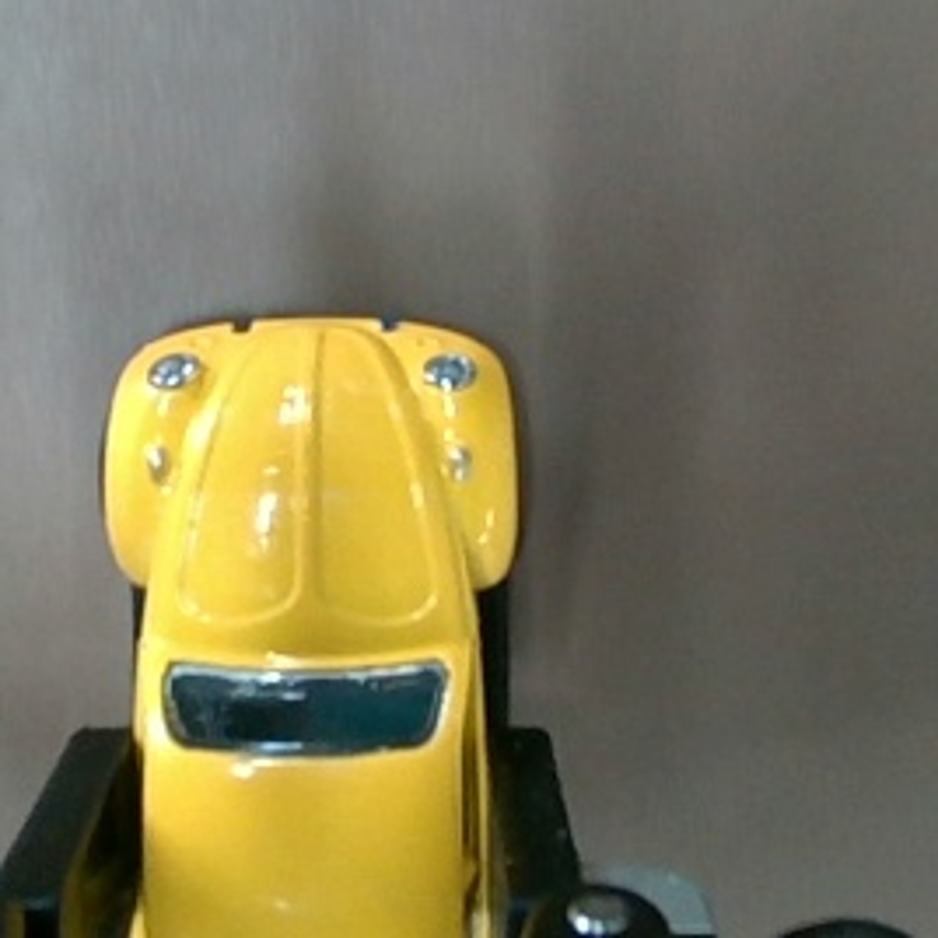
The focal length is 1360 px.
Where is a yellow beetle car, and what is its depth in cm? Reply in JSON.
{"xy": [306, 474], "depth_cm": 14.2}
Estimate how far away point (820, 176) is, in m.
0.166
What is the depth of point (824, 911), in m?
0.174
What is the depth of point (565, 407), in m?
0.169
